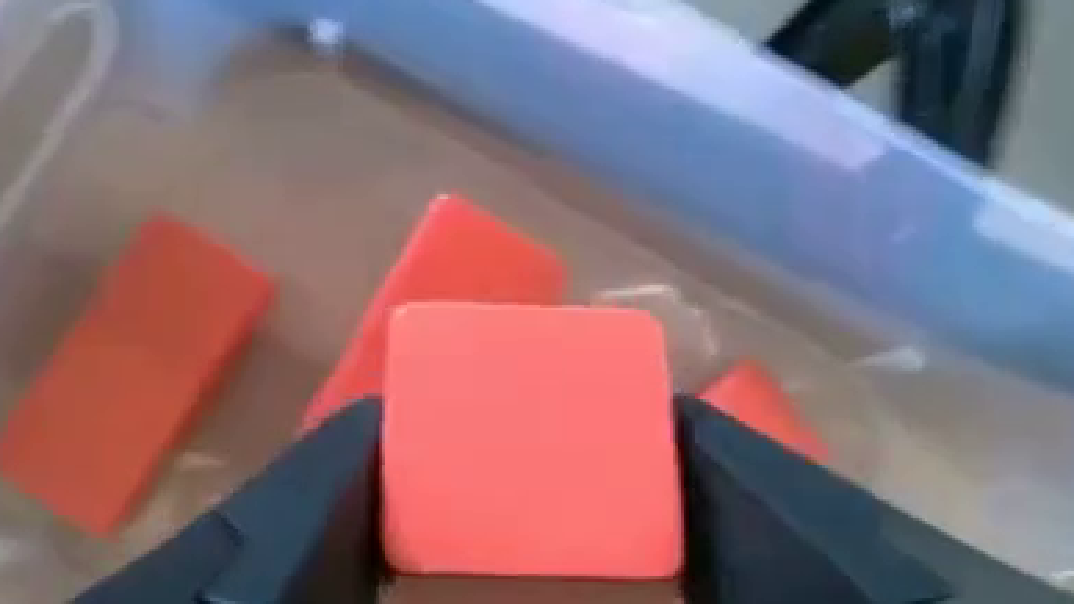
[INFO] the orange block at pixel 131,375 span: 60 millimeters.
[INFO] the orange block at pixel 131,375 width, estimated: 30 millimeters.
[INFO] lens-to-orange block at pixel 131,375 distance: 177 millimeters.
